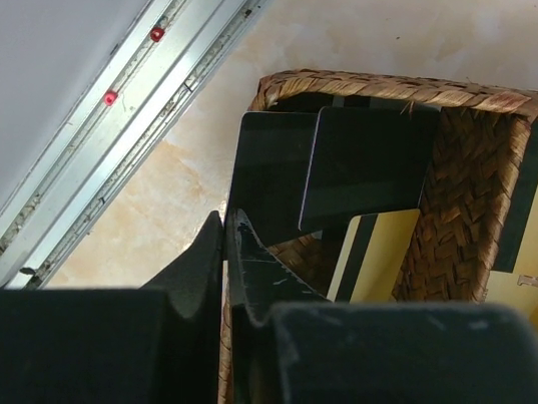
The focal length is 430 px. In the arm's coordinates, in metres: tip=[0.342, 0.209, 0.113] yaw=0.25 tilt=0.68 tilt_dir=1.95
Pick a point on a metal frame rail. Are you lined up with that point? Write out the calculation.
Metal frame rail: pixel (136, 113)
Going straight down, the gripper lands at: (232, 204)
Gap right in the image ≈ -0.073 m
Gap up in the image ≈ 0.024 m
Image right, in the arm's axes = (cos(yaw), sin(yaw)) = (cos(0.25), sin(0.25)) = (0.969, 0.247)
Image up, in the arm's axes = (-sin(yaw), cos(yaw)) = (-0.247, 0.969)
Move = gap right × image right + gap up × image up = -0.073 × (0.969, 0.247) + 0.024 × (-0.247, 0.969) = (-0.077, 0.005) m
New position = tip + move = (0.342, 0.209) + (-0.077, 0.005) = (0.265, 0.214) m
Distance to move = √((-0.077)² + 0.005²) = 0.077 m
Lined up (within 0.02 m)? 0.077 ≥ 0.02, so no
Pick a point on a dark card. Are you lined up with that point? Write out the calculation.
Dark card: pixel (272, 172)
Going straight down, the gripper lands at: (232, 204)
Gap right in the image ≈ 0.015 m
Gap up in the image ≈ 0.011 m
Image right, in the arm's axes = (cos(yaw), sin(yaw)) = (cos(0.25), sin(0.25)) = (0.969, 0.247)
Image up, in the arm's axes = (-sin(yaw), cos(yaw)) = (-0.247, 0.969)
Move = gap right × image right + gap up × image up = 0.015 × (0.969, 0.247) + 0.011 × (-0.247, 0.969) = (0.012, 0.014) m
New position = tip + move = (0.342, 0.209) + (0.012, 0.014) = (0.354, 0.223) m
Distance to move = √(0.012² + 0.014²) = 0.018 m
Lined up (within 0.02 m)? 0.018 < 0.02, so yes
